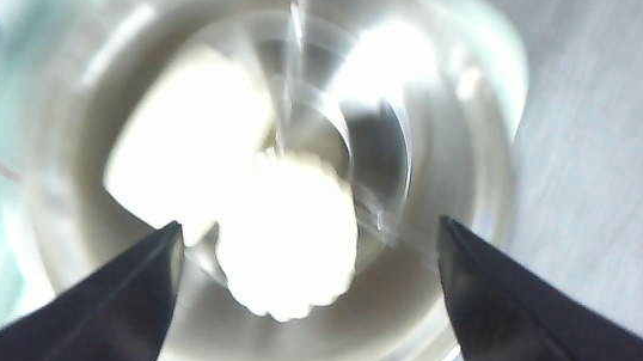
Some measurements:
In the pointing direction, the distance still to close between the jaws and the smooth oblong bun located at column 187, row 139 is 6 cm.
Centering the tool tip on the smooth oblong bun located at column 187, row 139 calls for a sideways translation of 4 cm left.
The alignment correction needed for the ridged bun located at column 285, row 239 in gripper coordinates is 1 cm left and 4 cm down.
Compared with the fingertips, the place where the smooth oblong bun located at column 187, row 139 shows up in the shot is higher.
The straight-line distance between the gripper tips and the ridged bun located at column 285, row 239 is 7 cm.
